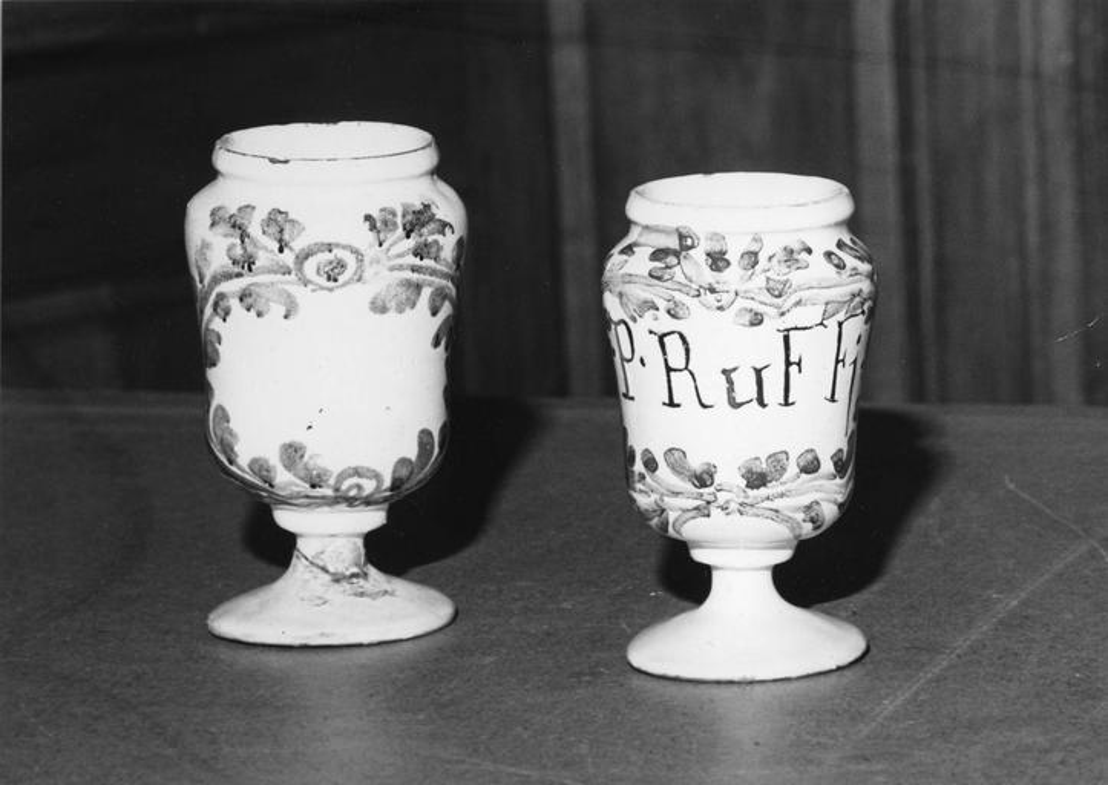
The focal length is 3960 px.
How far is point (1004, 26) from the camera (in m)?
2.086
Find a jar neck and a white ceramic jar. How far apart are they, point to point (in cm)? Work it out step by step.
Jar neck: at (325, 154), depth ~ 146.5 cm
White ceramic jar: at (328, 358), depth ~ 142.5 cm
Offset in the image plane ~ 7.6 cm
Depth offset = 146.5 - 142.5 = 4.0 cm
Total distance = sqrt(offset in the image plane**2 + depth offset**2) = sqrt(7.6**2 + 4.0**2) = 8.6 cm
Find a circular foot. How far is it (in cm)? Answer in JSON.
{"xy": [331, 607], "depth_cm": 146.9}
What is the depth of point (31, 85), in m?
2.151
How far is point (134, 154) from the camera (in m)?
2.175
